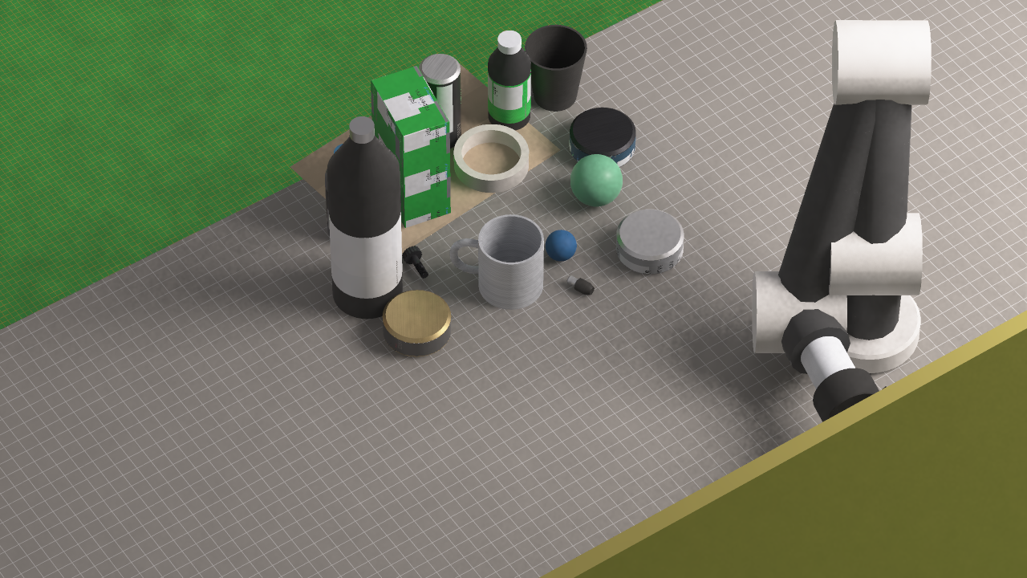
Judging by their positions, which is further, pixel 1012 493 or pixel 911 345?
pixel 911 345

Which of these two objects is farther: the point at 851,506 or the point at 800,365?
the point at 800,365

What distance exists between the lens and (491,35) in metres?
6.81

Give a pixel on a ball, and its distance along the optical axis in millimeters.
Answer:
[596,180], 5548 millimeters

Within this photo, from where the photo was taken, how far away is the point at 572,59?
18.694 feet

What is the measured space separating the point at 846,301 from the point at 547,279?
0.41 meters

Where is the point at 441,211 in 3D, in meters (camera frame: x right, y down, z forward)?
(-0.091, -0.098, 5.578)

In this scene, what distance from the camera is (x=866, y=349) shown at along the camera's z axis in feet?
17.73

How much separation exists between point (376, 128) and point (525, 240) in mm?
239

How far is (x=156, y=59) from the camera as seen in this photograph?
22.239ft

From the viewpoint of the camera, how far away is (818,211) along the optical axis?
5290 mm

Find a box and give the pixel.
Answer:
[415, 142]

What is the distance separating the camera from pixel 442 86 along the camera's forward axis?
18.234 ft

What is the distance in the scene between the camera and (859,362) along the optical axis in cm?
540.5

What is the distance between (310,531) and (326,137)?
1.50 meters

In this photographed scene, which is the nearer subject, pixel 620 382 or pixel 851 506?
pixel 851 506

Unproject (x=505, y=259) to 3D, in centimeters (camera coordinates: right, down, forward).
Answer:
(-1.0, -3.7, 553.4)

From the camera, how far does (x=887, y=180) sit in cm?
526.6

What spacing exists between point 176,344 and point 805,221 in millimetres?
796
